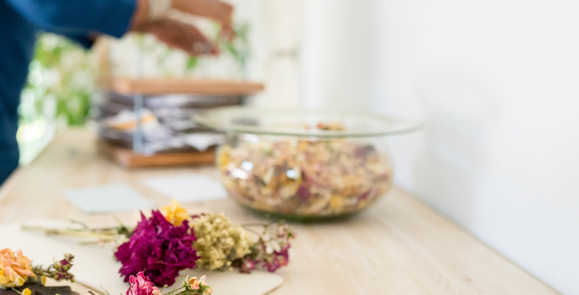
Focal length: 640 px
the wooden tray seen at <179, 86> compared to the glass bowl seen at <303, 159>, nearer:
the glass bowl
the spot at <262, 176> depth:
0.772m
the white card seen at <107, 198> distance from viewpoint:
0.900m
est. distance the wooden tray seen at <179, 86> to the spot at <262, 176>:
0.414m
Euclidean distance the white card seen at <107, 198> to the glass bowl seen at <303, 159>:
0.310m
camera depth of the spot at <437, 160>:
0.876m
camera-to-spot at <130, 133> distance:
1.148m
